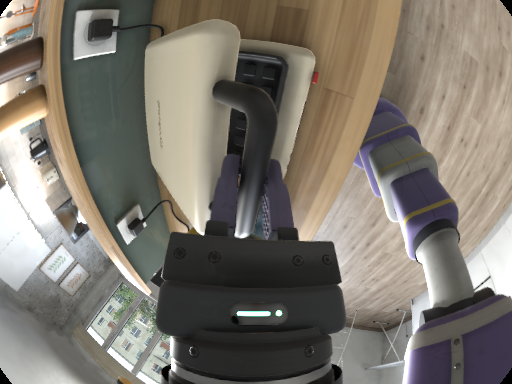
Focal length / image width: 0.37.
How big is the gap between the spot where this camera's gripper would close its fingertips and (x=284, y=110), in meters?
0.129

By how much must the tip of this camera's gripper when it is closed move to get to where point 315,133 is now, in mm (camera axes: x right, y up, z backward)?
(95, 72, -139)

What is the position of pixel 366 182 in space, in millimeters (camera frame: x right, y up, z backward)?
(775, 67, -1155)

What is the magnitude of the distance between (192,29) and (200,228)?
6.83 inches

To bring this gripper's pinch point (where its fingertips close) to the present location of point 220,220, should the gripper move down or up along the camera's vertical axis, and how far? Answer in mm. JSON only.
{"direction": "down", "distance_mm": 32}

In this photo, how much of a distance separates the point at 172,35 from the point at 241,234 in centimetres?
17.3

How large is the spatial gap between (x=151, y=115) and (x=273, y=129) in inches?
7.31

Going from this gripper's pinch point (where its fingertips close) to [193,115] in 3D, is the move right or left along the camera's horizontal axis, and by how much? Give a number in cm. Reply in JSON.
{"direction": "left", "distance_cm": 3.8}

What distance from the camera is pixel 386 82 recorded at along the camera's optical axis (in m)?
0.763

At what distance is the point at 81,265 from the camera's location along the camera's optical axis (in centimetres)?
187.6

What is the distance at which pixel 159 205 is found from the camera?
515 mm

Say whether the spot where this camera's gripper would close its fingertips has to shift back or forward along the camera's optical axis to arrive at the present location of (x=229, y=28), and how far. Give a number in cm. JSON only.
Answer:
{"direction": "back", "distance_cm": 4.8}

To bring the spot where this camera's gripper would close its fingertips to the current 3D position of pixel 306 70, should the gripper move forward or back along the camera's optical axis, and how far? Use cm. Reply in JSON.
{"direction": "forward", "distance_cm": 5.4}

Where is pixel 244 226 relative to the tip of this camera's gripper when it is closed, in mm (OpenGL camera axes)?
(-5, -43, -2)

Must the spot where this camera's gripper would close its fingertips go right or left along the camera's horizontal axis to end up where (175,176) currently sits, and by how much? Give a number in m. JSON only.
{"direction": "left", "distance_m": 0.080}

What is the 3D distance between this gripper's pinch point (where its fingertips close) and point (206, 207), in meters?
0.063

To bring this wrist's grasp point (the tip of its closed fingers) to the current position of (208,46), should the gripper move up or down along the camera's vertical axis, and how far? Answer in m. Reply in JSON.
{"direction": "up", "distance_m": 0.067}

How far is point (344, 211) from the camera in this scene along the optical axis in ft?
4.424

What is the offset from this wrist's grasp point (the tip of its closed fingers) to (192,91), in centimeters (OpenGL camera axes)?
(-3.7, 4.6, 2.5)

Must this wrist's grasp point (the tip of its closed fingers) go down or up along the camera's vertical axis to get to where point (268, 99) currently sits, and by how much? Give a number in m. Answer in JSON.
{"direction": "up", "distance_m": 0.027}
